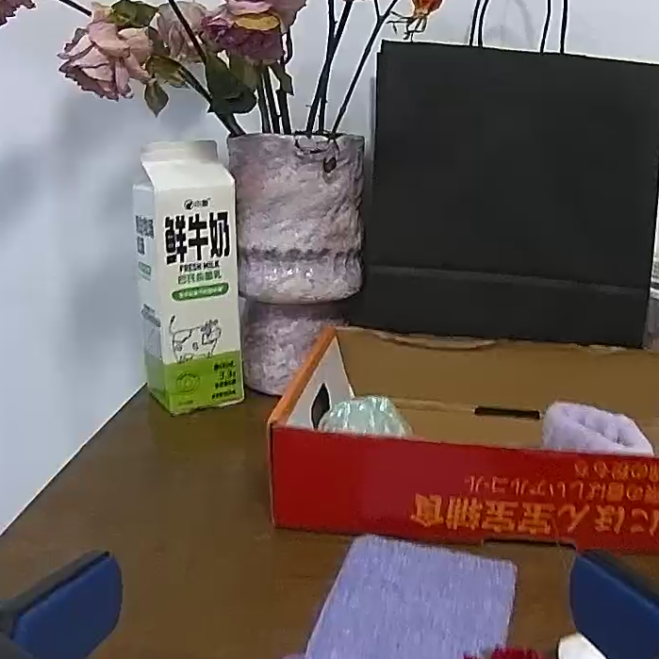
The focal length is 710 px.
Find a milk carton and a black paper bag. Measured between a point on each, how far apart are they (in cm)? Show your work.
Milk carton: at (185, 198), depth ≈ 56.2 cm
Black paper bag: at (515, 169), depth ≈ 57.7 cm
Difference across the image ≈ 28.1 cm
Depth difference = 57.7 − 56.2 = 1.5 cm
Straight-line distance = √(difference across the image² + depth difference²) = √(28.1² + 1.5²) = 28.1 cm
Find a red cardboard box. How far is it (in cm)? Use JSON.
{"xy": [472, 475], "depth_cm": 40.6}
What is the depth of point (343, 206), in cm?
60.7
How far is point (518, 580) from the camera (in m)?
0.390
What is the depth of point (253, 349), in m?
0.660
